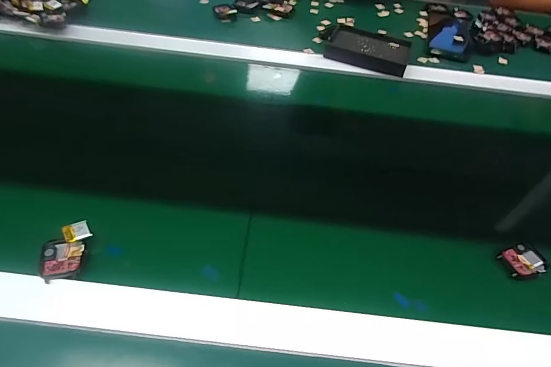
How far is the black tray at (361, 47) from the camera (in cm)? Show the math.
Endpoints: (326, 39), (408, 62)
True size ≈ 14.9 cm
Apparent size = √((408 - 326)² + (62 - 39)²) = 85 px
Focal length ≈ 350 px
Depth = focal length × true size / apparent size = 350 × 14.9 / 85 = 61.4 cm
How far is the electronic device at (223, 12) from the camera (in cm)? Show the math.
Endpoints: (213, 12), (238, 12)
True size ≈ 4.7 cm
Apparent size = 238 - 213 = 25 px
Depth = focal length × true size / apparent size = 350 × 4.7 / 25 = 65.8 cm
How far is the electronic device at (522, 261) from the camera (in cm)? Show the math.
Endpoints: (496, 258), (545, 259)
True size ≈ 5.1 cm
Apparent size = √((545 - 496)² + (259 - 258)²) = 49 px
Depth = focal length × true size / apparent size = 350 × 5.1 / 49 = 36.4 cm
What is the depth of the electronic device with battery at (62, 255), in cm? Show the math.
Endpoints: (68, 224), (48, 283)
True size ≈ 5.9 cm
Apparent size = √((68 - 48)² + (283 - 224)²) = 62 px
Depth = focal length × true size / apparent size = 350 × 5.9 / 62 = 33.3 cm
